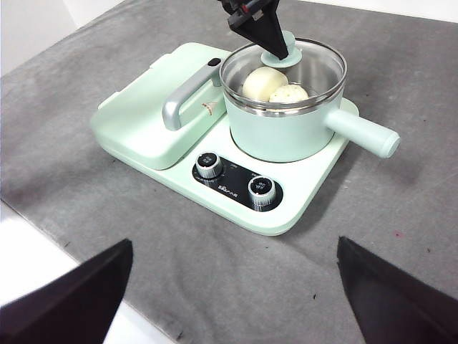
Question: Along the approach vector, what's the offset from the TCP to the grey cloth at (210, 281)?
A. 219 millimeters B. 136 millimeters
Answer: A

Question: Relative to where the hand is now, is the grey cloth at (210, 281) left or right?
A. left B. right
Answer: A

